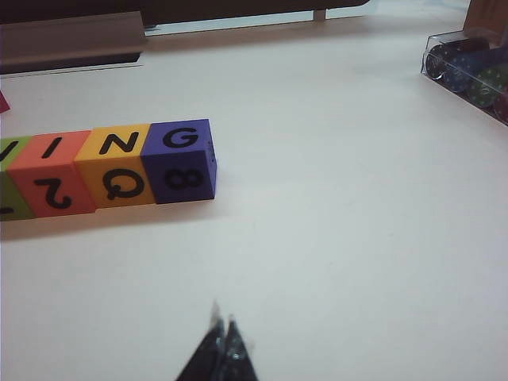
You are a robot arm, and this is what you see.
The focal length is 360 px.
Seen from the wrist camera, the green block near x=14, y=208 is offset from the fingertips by 20.3 centimeters to the left.
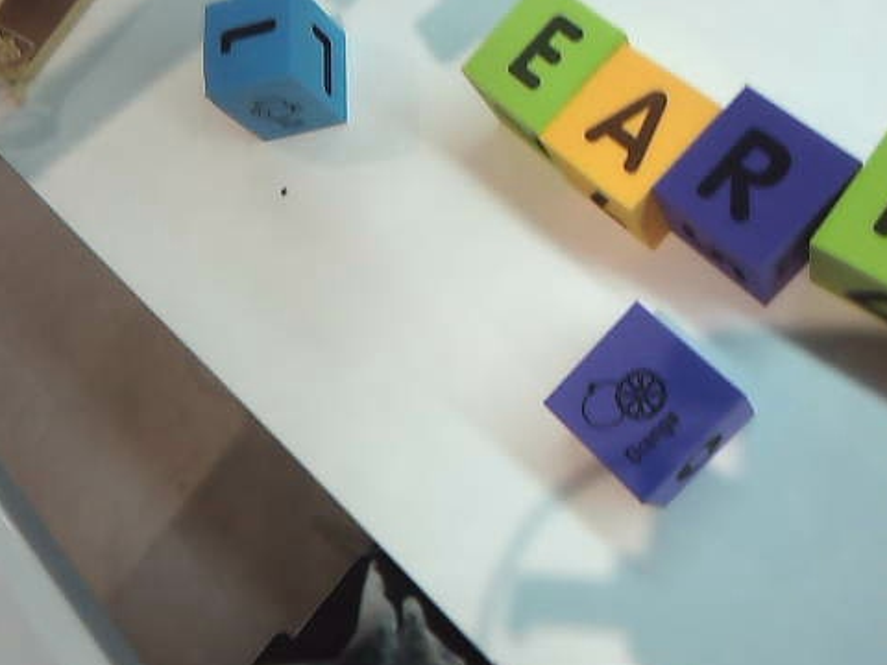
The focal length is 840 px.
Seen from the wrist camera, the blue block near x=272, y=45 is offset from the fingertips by 9.6 centimeters to the left.
